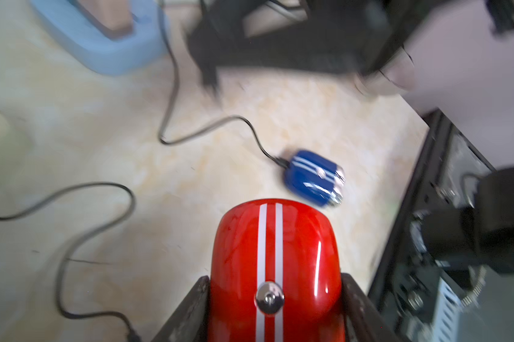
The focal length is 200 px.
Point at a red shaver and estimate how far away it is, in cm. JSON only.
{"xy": [273, 245], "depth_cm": 7.9}
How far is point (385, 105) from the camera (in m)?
0.402
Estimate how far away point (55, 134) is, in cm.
17.6
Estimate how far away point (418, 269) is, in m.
0.265
